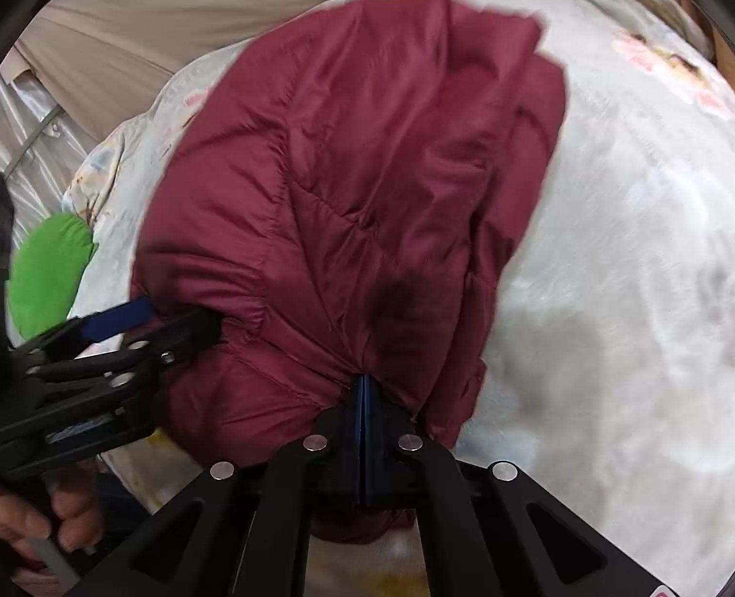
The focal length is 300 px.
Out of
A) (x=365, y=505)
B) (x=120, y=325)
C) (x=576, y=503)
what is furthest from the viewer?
(x=120, y=325)

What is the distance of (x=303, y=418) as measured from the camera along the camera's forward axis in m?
0.101

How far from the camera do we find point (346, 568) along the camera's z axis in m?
0.106

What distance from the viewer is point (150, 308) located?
0.135 metres

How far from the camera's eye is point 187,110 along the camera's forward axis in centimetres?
50.1

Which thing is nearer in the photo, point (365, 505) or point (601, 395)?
point (365, 505)

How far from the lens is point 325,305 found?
0.114 metres

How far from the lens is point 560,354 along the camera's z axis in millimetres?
118

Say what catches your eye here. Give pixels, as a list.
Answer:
- green cloth [49,271]

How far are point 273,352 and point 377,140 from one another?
0.315 ft

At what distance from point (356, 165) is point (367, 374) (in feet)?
0.272

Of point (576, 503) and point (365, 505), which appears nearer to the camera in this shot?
point (365, 505)

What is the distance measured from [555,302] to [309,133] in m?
0.143

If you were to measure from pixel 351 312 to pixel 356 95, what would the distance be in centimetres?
9.8

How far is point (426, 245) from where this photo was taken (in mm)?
106

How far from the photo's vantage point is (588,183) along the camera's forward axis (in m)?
0.137

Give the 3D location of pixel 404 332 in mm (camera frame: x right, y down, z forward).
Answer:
(14, 12, 107)

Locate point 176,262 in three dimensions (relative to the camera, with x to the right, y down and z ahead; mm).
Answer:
(-86, -17, 114)
